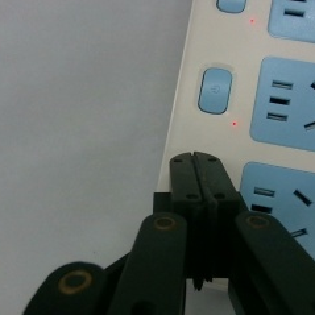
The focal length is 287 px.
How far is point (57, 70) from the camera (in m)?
0.150
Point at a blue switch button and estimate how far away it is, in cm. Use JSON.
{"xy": [214, 90], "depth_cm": 11.3}
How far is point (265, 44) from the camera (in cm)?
11.3
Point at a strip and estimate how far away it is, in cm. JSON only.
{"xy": [278, 98], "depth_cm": 11.1}
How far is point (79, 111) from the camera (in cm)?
14.7
